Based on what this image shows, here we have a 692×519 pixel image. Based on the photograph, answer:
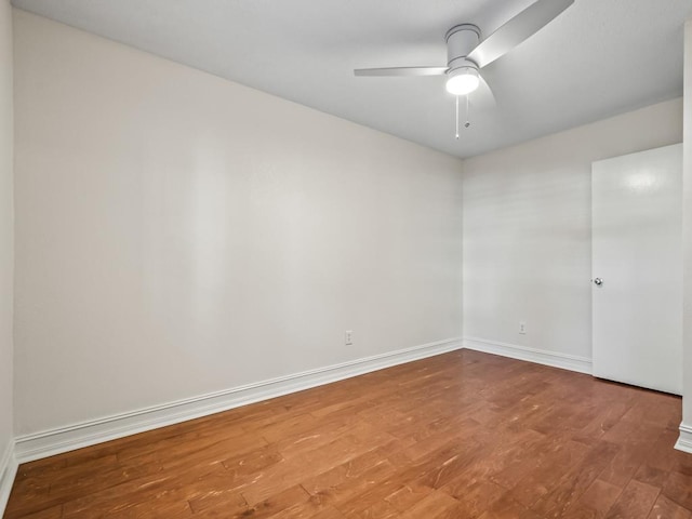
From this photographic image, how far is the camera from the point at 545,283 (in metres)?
3.52

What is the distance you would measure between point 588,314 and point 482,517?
8.68 ft

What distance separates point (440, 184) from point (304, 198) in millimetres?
1988

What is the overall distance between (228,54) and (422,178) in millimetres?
2407

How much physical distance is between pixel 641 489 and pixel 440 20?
2569 mm

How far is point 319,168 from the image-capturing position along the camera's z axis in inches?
116

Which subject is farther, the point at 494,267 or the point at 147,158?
the point at 494,267

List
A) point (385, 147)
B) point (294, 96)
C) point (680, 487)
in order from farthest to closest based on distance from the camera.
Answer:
point (385, 147)
point (294, 96)
point (680, 487)

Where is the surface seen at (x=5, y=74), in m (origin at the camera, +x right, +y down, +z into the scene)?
(-1.68, -0.92, 1.62)

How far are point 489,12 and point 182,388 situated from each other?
9.62 feet

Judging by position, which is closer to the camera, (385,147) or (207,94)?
(207,94)

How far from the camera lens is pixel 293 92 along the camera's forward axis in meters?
2.63

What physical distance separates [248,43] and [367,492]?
8.49 feet

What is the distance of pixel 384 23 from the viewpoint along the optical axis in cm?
185

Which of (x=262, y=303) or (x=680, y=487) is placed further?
(x=262, y=303)

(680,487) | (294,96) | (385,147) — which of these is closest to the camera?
(680,487)

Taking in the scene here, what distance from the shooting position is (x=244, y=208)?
2.52 metres

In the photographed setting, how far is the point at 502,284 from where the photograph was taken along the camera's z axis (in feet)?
12.7

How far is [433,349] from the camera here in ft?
12.7

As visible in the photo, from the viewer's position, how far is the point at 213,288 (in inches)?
93.3

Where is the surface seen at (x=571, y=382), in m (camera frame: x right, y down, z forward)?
(2.03, 1.11, 2.96)

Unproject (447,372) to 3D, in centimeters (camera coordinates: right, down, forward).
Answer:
(100, 112, 324)

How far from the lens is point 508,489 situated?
1.54 meters
